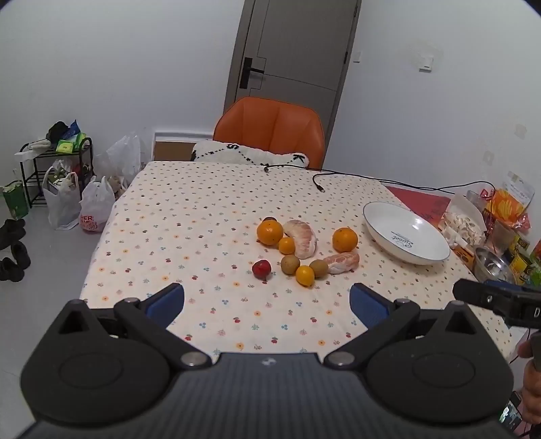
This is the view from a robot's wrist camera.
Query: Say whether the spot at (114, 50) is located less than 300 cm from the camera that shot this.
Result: yes
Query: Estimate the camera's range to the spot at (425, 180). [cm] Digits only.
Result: 107.6
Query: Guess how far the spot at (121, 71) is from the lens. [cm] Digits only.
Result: 127.3
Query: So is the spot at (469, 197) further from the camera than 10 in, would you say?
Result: yes
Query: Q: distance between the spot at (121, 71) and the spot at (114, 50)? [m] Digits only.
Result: 0.182
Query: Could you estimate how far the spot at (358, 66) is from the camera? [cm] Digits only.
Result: 151.1
